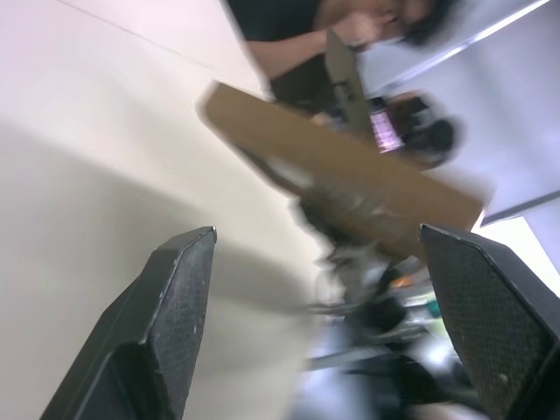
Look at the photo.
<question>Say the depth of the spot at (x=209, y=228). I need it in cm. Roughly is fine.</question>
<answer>Relative to the camera, the spot at (x=209, y=228) sits at a depth of 10 centimetres.</answer>
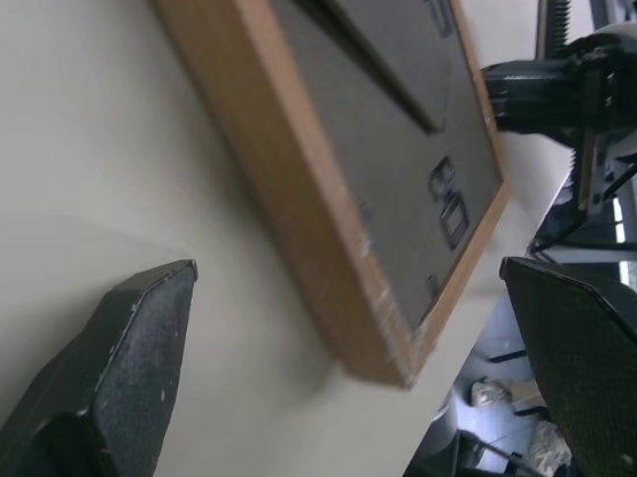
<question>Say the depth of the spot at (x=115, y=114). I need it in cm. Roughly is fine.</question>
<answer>Relative to the camera, the spot at (x=115, y=114) sits at a depth of 9 centimetres.</answer>
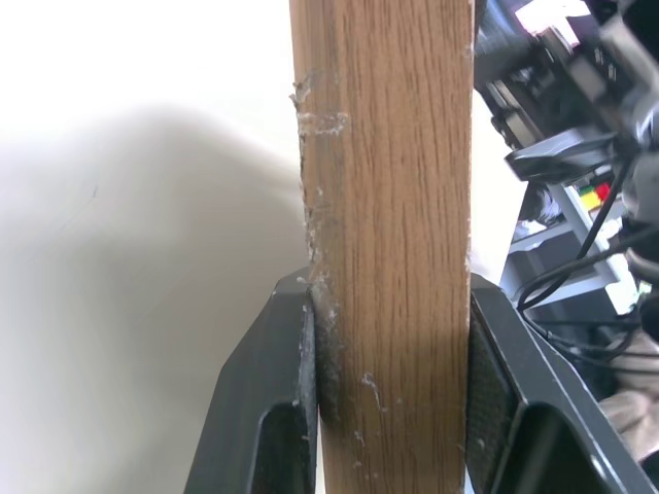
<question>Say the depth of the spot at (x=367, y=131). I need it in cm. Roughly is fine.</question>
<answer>Relative to the camera, the spot at (x=367, y=131) sits at a depth of 6 centimetres.</answer>
